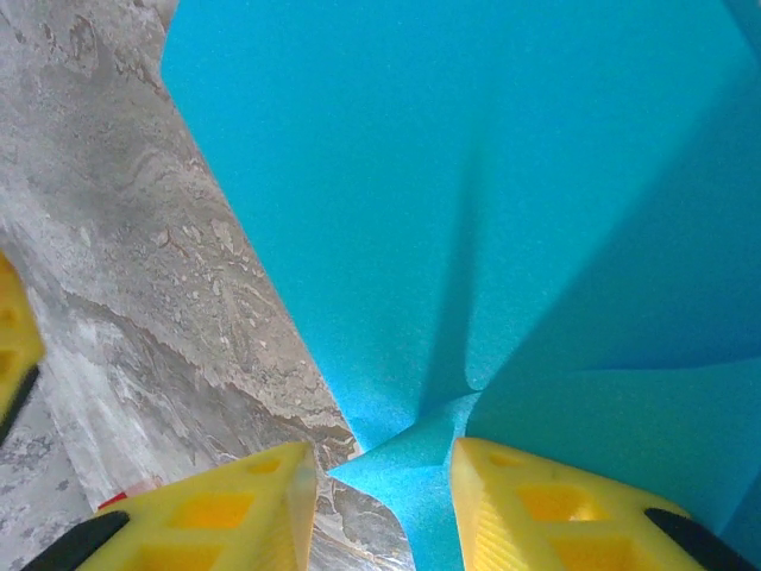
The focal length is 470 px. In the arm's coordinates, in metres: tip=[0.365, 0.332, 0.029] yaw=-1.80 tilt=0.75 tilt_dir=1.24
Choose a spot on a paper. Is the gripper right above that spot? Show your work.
Paper: at (476, 179)
Spot straight below the gripper: (405, 447)
Offset right in the image: about 0.013 m
Offset up in the image: about 0.056 m
Image right, in the arm's axes = (cos(yaw), sin(yaw)) = (cos(-1.80), sin(-1.80)) = (-0.227, -0.974)
Image up, in the arm's axes = (-sin(yaw), cos(yaw)) = (0.974, -0.227)
Move = offset right * image right + offset up * image up = 0.013 * (-0.227, -0.974) + 0.056 * (0.974, -0.227) = (0.052, -0.025) m
New position = tip + move = (0.365, 0.332) + (0.052, -0.025) = (0.417, 0.307) m
Length of the move = sqrt(0.052^2 + (-0.025)^2) = 0.058 m
Lined up (within 0.02 m)? 0.058 >= 0.02, so no
